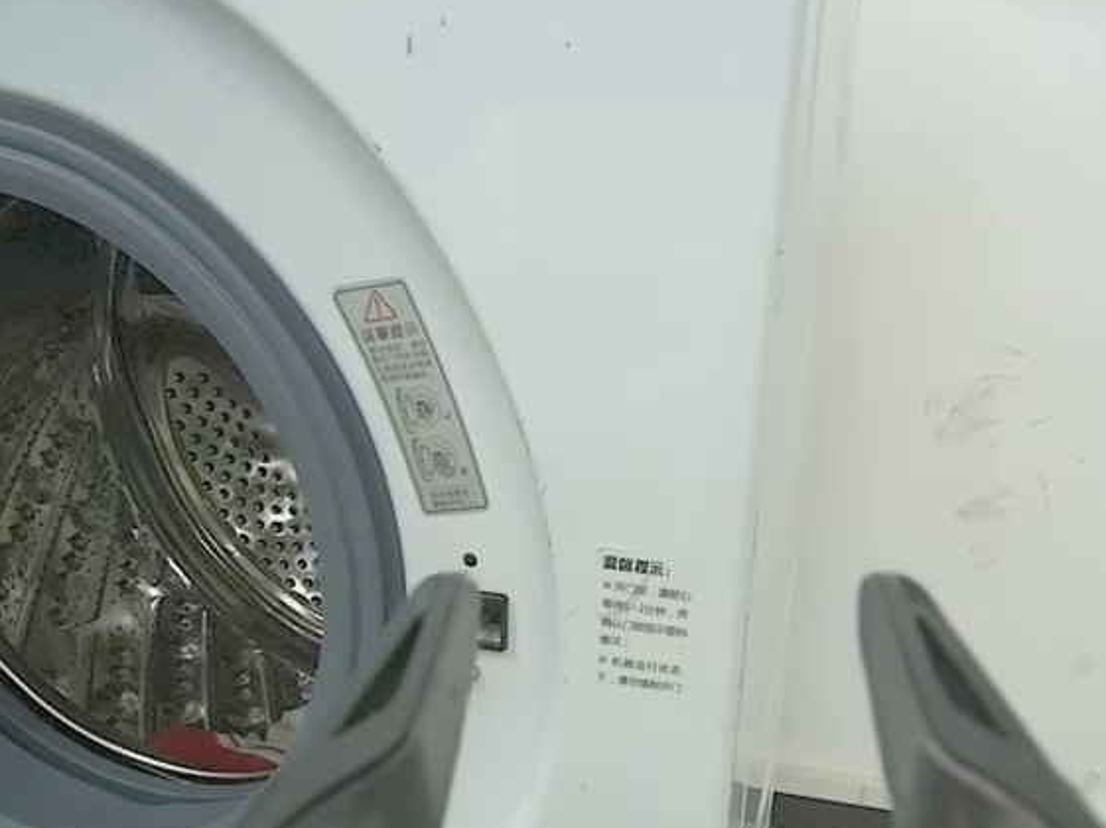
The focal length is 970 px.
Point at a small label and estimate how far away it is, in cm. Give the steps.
Position in the image: (383, 314)
Edges: (369, 285), (461, 509)
Size in pixels = sqrt((461 - 369)^2 + (509 - 285)^2) = 242 px
True size ≈ 8.2 cm
Distance = focal length * true size / size in pixels = 970 * 8.2 / 242 = 32.9 cm
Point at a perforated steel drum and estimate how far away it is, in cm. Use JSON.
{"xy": [111, 541], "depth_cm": 78.2}
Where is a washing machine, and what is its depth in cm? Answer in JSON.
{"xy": [129, 137], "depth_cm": 32.7}
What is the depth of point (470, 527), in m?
0.348
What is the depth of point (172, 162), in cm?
32.6
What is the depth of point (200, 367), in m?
0.794
